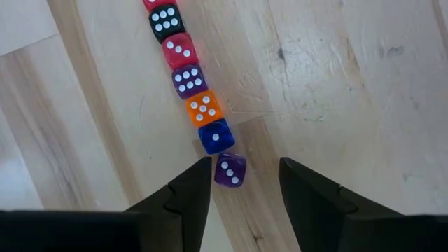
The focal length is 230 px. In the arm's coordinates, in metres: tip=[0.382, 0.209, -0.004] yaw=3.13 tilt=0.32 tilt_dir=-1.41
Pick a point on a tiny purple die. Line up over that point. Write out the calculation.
Tiny purple die: at (230, 170)
Spot straight below the gripper: (247, 165)
Error right in the picture ≈ -0.008 m
Error up in the picture ≈ -0.002 m
Picture right, in the arm's axes = (cos(yaw), sin(yaw)) = (cos(3.13), sin(3.13)) = (-1.000, 0.012)
Picture up, in the arm's axes = (-sin(yaw), cos(yaw)) = (-0.012, -1.000)
Move = error right · picture right + error up · picture up = -0.008 · (-1.000, 0.012) + (-0.002) · (-0.012, -1.000) = (0.008, 0.002) m
Target = tip + move = (0.382, 0.209) + (0.008, 0.002) = (0.390, 0.211) m
Distance to move = √(0.008² + 0.002²) = 0.008 m
Lined up to begin with (within 0.02 m)? 0.008 < 0.02, so yes
